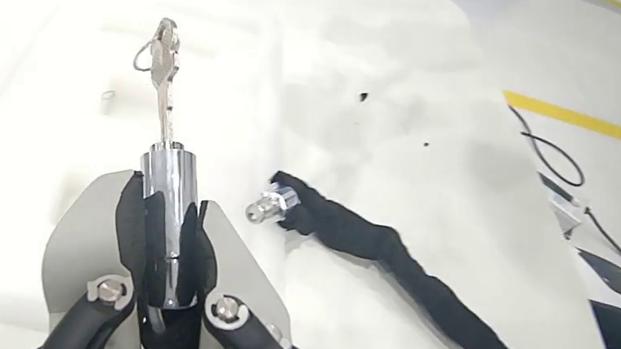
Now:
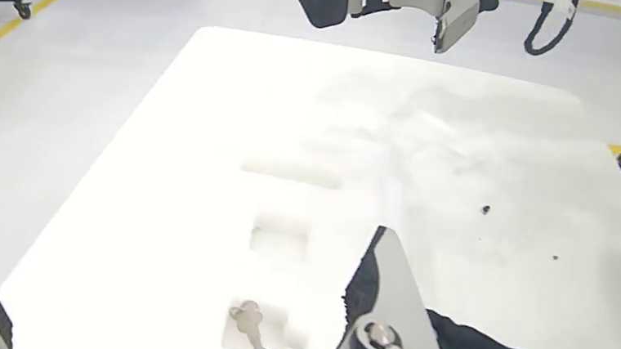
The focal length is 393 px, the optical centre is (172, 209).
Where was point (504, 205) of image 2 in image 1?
[381, 94]
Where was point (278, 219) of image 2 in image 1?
[136, 84]
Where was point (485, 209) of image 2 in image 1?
[363, 96]
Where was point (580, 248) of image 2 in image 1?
[450, 137]
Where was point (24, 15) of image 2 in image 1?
out of view
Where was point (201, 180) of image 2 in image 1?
[45, 37]
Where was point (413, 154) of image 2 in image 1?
[297, 39]
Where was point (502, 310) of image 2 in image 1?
[372, 190]
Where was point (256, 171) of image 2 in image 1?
[117, 33]
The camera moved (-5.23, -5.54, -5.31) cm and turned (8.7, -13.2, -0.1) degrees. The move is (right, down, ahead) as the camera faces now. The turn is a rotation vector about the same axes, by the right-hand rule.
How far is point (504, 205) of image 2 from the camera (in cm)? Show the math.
Match in image 1: (381, 94)
Lens distortion: too large to triangulate
Depth ≈ 39.4 cm
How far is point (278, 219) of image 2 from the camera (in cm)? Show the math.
Match in image 1: (136, 84)
Lens distortion: small
Corrected for the turn = (136, 84) rotated by (-8.7, 13.2, 0.1) degrees = (227, 147)
Parallax in y = 147 − 219 = -72 px
Pixels from centre = 147 − 209 = -62 px
Depth = (focal length × move down − pixels from centre × move ahead) ÷ parallax = (393 × (-5.54) − (-62) × (-5.31)) ÷ (-72) = (-2177.22 − 329.22) ÷ (-72) = -2506.44 ÷ (-72) = 34.8 cm
